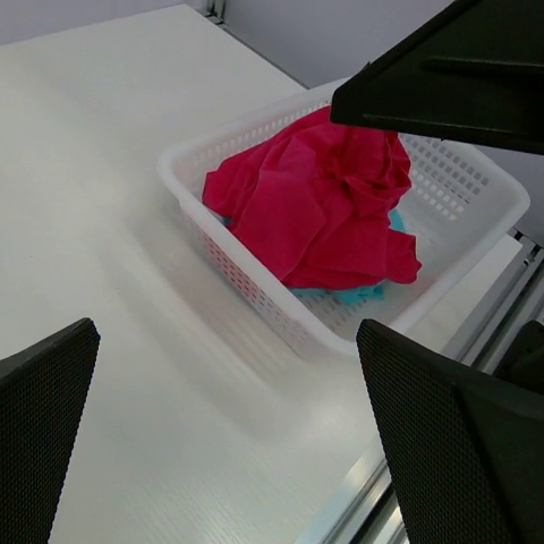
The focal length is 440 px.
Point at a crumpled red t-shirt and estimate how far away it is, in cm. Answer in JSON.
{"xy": [323, 203], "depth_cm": 40.3}
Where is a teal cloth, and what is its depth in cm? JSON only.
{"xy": [357, 295], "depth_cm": 46.5}
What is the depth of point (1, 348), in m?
0.38
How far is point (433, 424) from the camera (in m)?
0.10
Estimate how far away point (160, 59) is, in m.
0.68
